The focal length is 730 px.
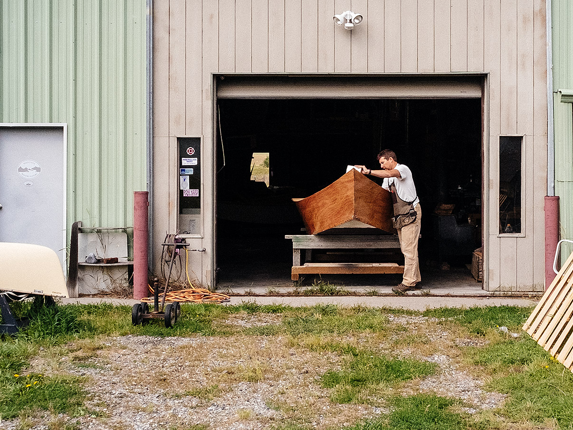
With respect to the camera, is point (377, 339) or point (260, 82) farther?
point (260, 82)

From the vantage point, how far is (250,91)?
1066 cm

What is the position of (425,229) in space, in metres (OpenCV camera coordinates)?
(2.92, 0.29, 15.01)

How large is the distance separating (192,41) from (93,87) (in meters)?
1.55

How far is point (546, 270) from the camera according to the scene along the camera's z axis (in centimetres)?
957

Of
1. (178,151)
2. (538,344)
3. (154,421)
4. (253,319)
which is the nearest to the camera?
(154,421)

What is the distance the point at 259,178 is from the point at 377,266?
27851 mm

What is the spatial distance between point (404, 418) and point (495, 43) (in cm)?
651

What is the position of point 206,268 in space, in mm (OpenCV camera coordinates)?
(-1104, 741, 10478)

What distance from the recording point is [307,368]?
6.77m

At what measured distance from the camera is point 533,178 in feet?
33.0

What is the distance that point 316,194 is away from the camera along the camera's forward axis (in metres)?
11.1

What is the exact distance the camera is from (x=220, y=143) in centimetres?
1112

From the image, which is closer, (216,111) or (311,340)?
(311,340)

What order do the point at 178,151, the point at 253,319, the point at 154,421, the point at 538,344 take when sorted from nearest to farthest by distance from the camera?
the point at 154,421 → the point at 538,344 → the point at 253,319 → the point at 178,151

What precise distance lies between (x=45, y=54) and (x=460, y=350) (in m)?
7.12

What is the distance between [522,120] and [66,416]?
7281mm

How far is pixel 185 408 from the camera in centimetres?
577

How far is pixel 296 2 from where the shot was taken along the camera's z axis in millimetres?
10224

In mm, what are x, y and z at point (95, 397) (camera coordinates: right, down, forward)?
(-1501, 1444, 6030)

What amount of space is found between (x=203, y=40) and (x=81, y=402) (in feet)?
19.8

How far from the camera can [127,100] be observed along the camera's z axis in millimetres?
10468

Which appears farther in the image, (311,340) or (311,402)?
(311,340)
